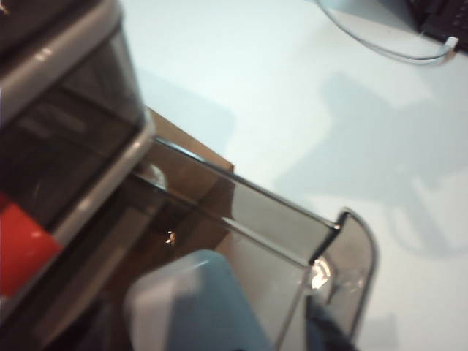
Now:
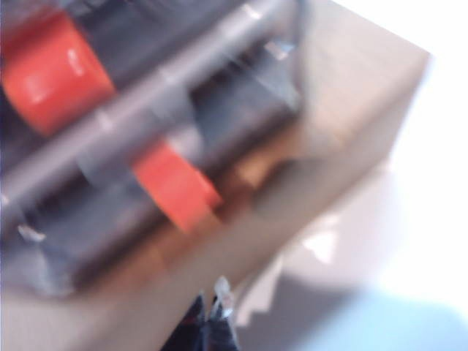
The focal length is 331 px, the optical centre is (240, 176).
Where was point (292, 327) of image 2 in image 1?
out of view
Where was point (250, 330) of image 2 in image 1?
out of view
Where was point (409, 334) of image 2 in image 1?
out of view
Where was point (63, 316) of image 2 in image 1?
out of view
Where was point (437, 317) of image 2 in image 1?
out of view
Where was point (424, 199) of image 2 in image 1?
[256, 262]
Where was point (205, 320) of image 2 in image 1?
on the gripper
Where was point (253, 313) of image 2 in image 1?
out of view
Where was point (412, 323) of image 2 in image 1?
out of view
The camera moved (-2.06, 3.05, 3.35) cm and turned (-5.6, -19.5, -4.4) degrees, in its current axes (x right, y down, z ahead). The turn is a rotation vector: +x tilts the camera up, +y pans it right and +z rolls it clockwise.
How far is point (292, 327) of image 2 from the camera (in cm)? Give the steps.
Same point in image 1: out of view, so can't triangulate
Estimated depth ≈ 18.6 cm
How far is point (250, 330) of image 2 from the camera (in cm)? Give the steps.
Same point in image 1: out of view, so can't triangulate
Estimated depth ≈ 19.0 cm
